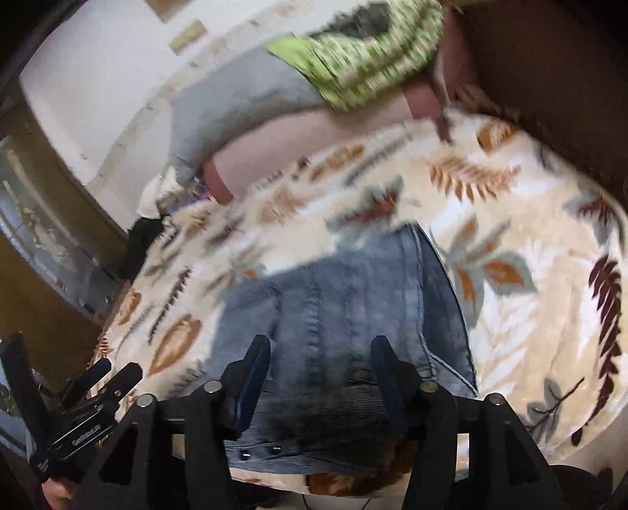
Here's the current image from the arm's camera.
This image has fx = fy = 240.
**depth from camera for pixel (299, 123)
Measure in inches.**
Looks like 23.0 in.

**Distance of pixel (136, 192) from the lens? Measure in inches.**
Pixel (136, 192) sits about 40.3 in away.

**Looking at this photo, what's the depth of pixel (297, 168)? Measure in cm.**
Depth: 62.6 cm.

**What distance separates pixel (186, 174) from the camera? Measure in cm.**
It's roughly 71.4 cm from the lens.

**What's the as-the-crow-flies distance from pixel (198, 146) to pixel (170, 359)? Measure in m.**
Roughly 0.653 m in a straight line.

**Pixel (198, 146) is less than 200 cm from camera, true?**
Yes.

